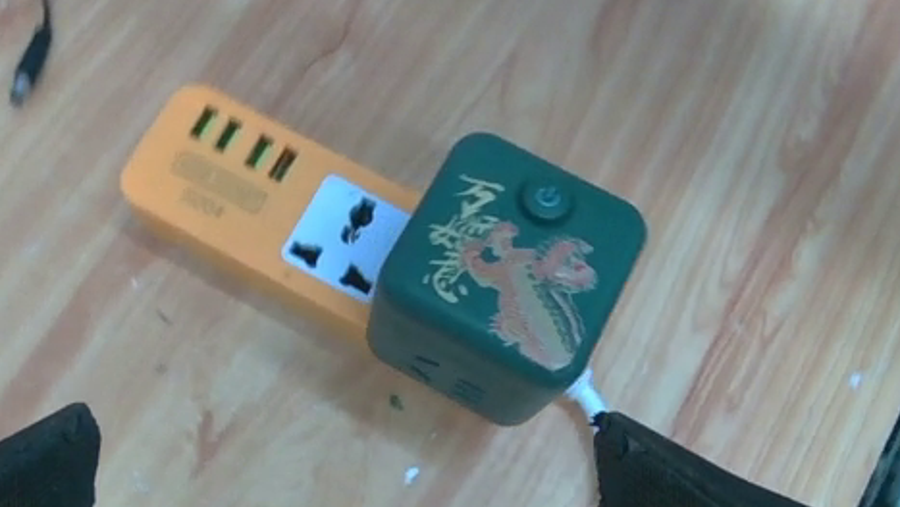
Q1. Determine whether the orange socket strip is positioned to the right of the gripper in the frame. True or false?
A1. false

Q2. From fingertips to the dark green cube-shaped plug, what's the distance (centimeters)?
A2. 8.0 cm

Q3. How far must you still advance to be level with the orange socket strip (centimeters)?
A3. 12.9 cm

